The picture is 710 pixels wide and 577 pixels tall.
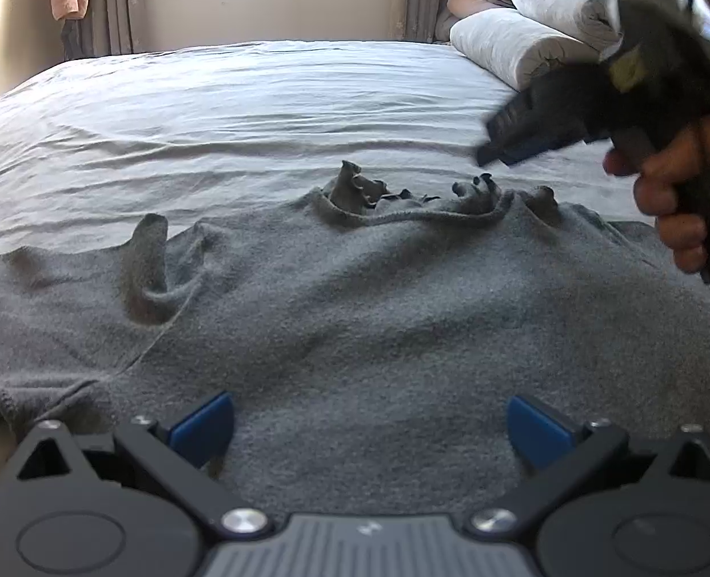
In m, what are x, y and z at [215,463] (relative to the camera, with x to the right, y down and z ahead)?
(-0.046, 0.057, 0.127)

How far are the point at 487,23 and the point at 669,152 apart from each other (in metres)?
0.864

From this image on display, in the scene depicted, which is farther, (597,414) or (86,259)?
(86,259)

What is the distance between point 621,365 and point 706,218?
7.8 centimetres

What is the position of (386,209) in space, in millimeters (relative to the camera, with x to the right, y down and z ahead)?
(19, -48, 258)

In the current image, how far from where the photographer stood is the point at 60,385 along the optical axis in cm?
14.3

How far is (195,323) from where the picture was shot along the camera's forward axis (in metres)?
0.176

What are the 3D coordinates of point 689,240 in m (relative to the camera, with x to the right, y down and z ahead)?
(0.148, -0.022, 0.146)

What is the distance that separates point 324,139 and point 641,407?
338mm

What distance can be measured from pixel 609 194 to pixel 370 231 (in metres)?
0.240

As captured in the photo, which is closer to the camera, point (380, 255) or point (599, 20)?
point (380, 255)

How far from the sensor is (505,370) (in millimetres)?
163

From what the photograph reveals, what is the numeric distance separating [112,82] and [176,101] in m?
0.408

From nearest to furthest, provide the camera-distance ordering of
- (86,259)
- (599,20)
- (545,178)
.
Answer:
1. (86,259)
2. (545,178)
3. (599,20)

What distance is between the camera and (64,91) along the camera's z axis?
0.758 meters

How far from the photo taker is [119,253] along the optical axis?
0.223 m

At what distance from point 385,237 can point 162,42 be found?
2.423 meters

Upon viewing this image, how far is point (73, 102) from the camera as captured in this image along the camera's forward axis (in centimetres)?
64.5

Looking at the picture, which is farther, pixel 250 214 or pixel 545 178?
pixel 545 178

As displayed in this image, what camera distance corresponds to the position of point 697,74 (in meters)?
0.113

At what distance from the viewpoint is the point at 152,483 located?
70 mm

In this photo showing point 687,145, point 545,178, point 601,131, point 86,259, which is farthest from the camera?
point 545,178

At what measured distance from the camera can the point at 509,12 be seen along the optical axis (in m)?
0.785
